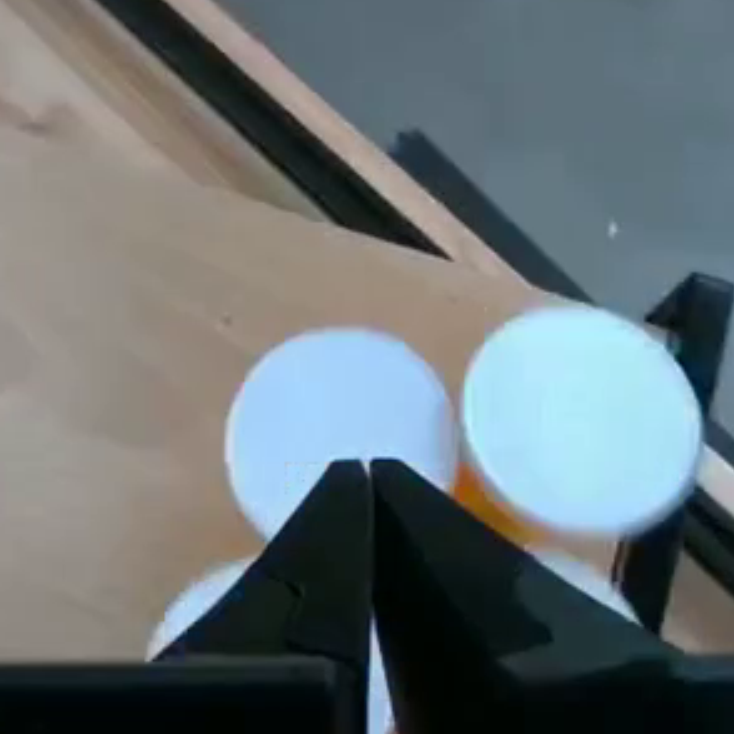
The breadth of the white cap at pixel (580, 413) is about 4.4 cm.
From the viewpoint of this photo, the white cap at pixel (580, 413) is 14.9 cm away.
